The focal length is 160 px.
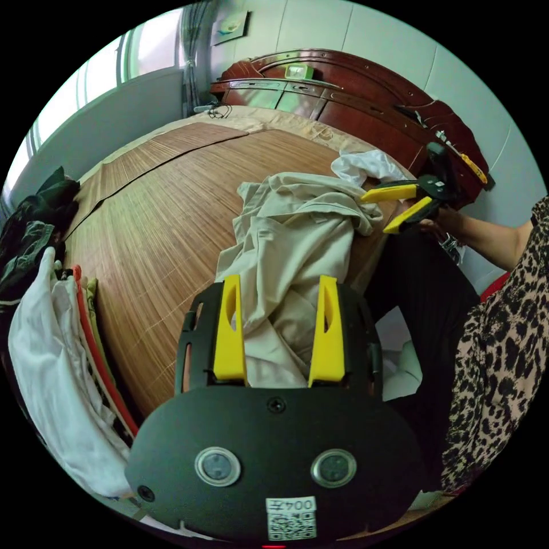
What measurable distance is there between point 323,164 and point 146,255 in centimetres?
62.6

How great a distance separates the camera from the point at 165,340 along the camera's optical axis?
20.4cm

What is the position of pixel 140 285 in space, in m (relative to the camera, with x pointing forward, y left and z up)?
(0.238, 0.253, -0.010)

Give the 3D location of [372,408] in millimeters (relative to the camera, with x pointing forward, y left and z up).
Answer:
(42, -36, -48)

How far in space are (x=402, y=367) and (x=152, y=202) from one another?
0.88 metres

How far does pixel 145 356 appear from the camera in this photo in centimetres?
18.7

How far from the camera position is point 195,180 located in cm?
38.5

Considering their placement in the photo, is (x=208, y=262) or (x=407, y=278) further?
(x=407, y=278)

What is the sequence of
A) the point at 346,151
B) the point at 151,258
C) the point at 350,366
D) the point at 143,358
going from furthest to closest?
1. the point at 346,151
2. the point at 151,258
3. the point at 143,358
4. the point at 350,366

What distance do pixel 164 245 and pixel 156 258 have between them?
0.03m

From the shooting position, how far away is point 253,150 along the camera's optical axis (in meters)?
0.50

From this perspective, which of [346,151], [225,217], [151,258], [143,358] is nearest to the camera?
[143,358]

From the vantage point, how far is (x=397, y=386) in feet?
1.00

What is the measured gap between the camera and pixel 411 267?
31.5cm

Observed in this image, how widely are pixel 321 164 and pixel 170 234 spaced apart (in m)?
0.56

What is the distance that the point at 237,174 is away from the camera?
16.11 inches

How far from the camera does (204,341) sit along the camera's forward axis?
72 millimetres

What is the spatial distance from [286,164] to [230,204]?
10.99 inches

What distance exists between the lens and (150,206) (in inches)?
12.93

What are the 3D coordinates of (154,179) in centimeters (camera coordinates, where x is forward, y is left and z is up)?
(38.5, 41.0, 33.7)

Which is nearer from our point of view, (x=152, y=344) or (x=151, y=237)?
(x=152, y=344)

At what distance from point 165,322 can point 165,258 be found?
12.7 centimetres
